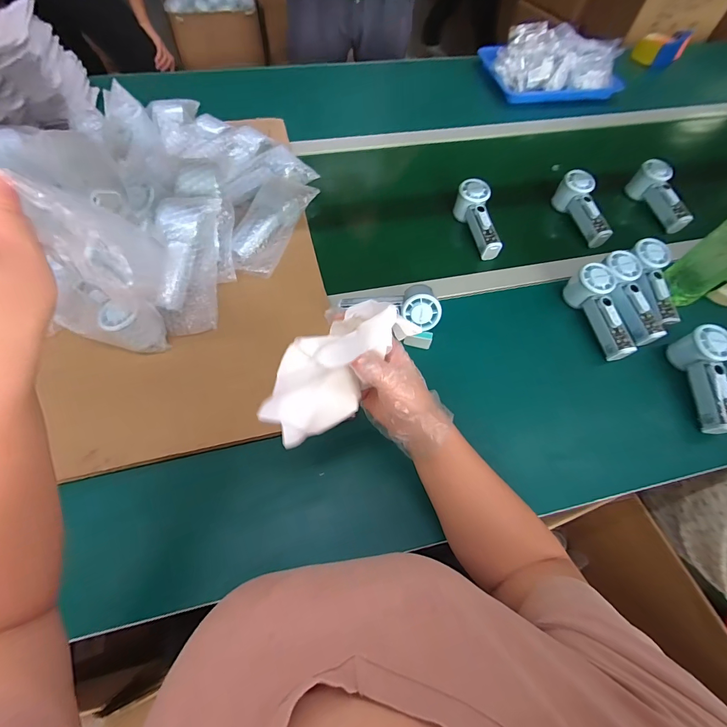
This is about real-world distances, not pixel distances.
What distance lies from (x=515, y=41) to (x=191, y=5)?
1455 millimetres

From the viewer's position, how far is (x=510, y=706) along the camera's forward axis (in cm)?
20.0

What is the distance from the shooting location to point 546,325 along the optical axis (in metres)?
0.63

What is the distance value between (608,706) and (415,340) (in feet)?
1.35

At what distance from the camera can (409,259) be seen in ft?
4.68

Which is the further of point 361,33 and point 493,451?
point 361,33

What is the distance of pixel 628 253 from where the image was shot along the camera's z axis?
571mm

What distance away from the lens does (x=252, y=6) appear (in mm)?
1557

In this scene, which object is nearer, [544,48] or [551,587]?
[551,587]

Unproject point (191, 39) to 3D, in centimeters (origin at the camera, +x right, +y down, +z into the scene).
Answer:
(-73.4, -138.7, 153.0)

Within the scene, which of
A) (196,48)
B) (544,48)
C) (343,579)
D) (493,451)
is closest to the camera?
(343,579)

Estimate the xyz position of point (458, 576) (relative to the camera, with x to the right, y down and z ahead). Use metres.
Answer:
(0.081, 0.182, 0.305)

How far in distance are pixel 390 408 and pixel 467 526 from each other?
16.1cm

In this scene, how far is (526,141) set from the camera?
1001 mm

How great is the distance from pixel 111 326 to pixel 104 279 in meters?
0.24

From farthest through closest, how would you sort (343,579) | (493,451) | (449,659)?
(493,451) > (343,579) > (449,659)

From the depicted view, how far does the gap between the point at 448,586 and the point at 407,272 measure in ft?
4.23

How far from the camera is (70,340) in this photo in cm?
46.9

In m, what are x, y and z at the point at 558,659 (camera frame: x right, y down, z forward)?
(0.121, 0.184, 0.223)

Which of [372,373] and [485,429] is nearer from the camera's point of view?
[372,373]

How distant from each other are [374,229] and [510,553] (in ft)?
4.32

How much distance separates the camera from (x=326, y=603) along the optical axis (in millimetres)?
268

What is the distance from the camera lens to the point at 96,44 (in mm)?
1203
